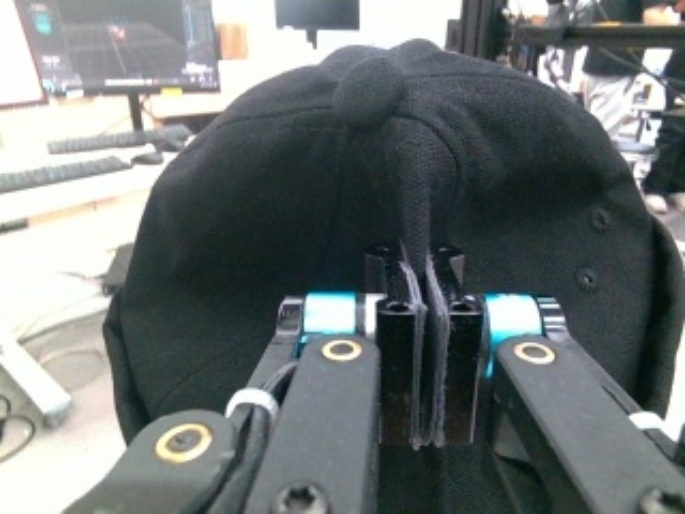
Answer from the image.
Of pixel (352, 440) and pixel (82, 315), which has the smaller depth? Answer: Pixel (352, 440).
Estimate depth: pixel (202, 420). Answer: 0.06 m.
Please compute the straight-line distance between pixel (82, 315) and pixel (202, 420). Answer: 2.02 m.
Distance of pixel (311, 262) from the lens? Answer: 0.13 m.
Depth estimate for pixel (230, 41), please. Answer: 2.29 m.
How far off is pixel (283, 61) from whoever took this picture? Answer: 2.65 m.
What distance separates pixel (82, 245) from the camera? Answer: 1.61 m.
